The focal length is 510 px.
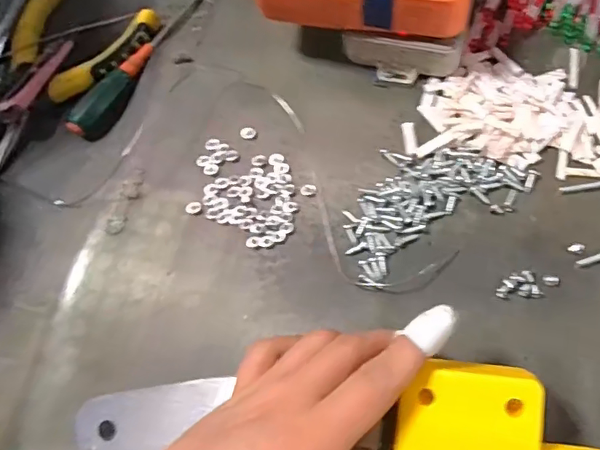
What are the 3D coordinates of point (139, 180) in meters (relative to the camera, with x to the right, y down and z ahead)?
(-0.096, -0.027, 0.340)

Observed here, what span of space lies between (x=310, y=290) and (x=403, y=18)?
163mm

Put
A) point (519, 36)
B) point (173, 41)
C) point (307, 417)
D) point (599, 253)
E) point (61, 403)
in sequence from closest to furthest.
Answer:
point (307, 417), point (599, 253), point (61, 403), point (519, 36), point (173, 41)

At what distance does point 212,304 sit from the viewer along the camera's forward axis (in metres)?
0.299

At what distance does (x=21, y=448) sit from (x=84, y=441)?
3.9 cm

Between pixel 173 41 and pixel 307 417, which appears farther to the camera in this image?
pixel 173 41

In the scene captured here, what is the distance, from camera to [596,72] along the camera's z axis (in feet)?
1.004

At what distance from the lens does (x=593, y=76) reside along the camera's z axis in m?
0.306

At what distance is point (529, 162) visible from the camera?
292mm

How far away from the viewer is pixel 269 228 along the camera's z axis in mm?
310

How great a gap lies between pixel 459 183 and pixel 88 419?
9.28 inches

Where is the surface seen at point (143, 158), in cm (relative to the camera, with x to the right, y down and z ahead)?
(-9.5, -4.2, 34.5)

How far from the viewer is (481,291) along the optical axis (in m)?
0.272

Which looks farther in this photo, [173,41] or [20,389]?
[173,41]

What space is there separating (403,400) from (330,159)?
6.35 inches

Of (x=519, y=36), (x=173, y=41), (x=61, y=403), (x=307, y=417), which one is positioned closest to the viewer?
(x=307, y=417)

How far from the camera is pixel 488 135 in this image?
0.294 meters

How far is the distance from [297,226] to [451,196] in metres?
0.093

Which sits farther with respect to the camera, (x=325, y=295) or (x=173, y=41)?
(x=173, y=41)

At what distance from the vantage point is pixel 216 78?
35.7 centimetres

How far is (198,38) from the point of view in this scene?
1.223 ft

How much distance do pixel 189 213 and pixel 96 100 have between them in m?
0.101

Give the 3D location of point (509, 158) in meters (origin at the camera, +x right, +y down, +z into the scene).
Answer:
(0.126, -0.040, 0.292)
